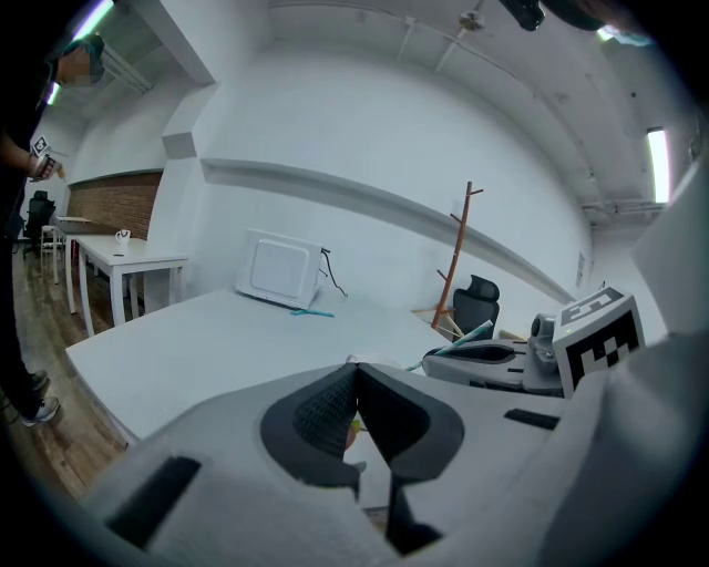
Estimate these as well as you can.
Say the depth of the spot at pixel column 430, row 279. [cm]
About 125.1 cm.
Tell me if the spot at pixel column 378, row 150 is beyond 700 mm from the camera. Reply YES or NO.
YES.
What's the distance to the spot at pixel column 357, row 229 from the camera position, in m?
About 1.148 m.
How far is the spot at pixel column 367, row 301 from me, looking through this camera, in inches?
About 42.2 in.
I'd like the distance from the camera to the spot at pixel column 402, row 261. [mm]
About 1209 mm.
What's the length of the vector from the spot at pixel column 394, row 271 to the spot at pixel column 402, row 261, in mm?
About 95 mm.
